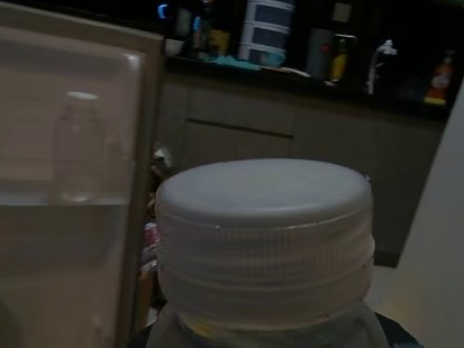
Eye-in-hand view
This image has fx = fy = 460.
Check whether the width of the cap located at (269, 245) is under 3 inches. Write 1 for yes and 0 for no.
Answer:
1
i need the depth for the cap located at (269, 245)
(Unit: inches) Leave out the unit.
Answer:
2.4
